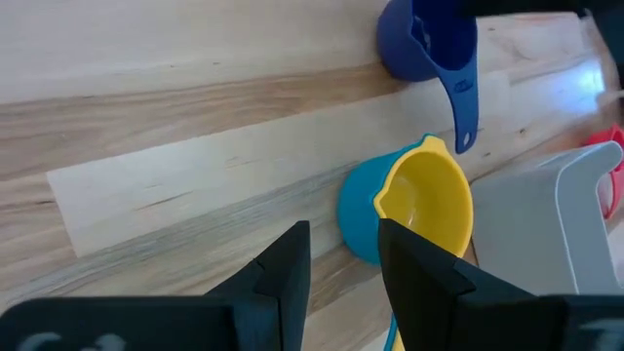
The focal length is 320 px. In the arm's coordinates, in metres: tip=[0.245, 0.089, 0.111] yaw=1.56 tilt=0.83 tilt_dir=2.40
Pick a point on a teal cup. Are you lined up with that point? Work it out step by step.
Teal cup: pixel (356, 219)
Going straight down, the gripper lands at: (233, 241)
Offset right in the image: about 0.069 m
Offset up in the image: about 0.014 m
Image right, in the arm's axes = (cos(yaw), sin(yaw)) = (cos(1.56), sin(1.56)) = (0.011, 1.000)
Image up, in the arm's axes = (-sin(yaw), cos(yaw)) = (-1.000, 0.011)
Move = offset right * image right + offset up * image up = 0.069 * (0.011, 1.000) + 0.014 * (-1.000, 0.011) = (-0.013, 0.069) m
Goal = tip + move = (0.245, 0.089) + (-0.013, 0.069) = (0.232, 0.158) m
Distance to move = sqrt((-0.013)^2 + 0.069^2) = 0.070 m
Lined up (within 0.02 m)? 0.070 >= 0.02, so no
